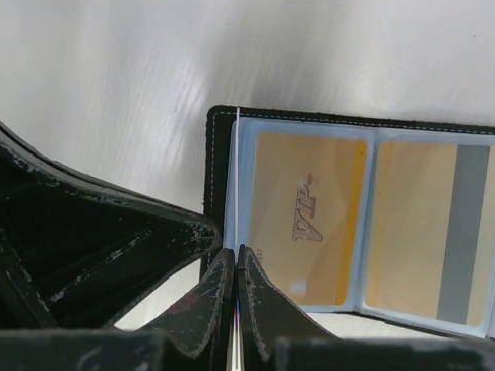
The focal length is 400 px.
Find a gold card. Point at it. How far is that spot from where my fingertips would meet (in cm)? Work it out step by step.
Where the fingertips would meet: at (237, 256), depth ≈ 14.9 cm
Gold card: at (307, 183), depth ≈ 18.3 cm
Ahead = object depth − fingertip depth = 18.3 − 14.9 = 3.4 cm
Right of the fingertips ≈ 3.1 cm
Down from the fingertips ≈ -2.9 cm
Straight-line distance = √(ahead² + right² + down²) = √(3.4² + 3.1² + (-2.9)²) = 5.4 cm
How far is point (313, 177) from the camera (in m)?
0.184
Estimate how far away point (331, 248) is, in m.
0.192
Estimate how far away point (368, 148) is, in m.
0.191
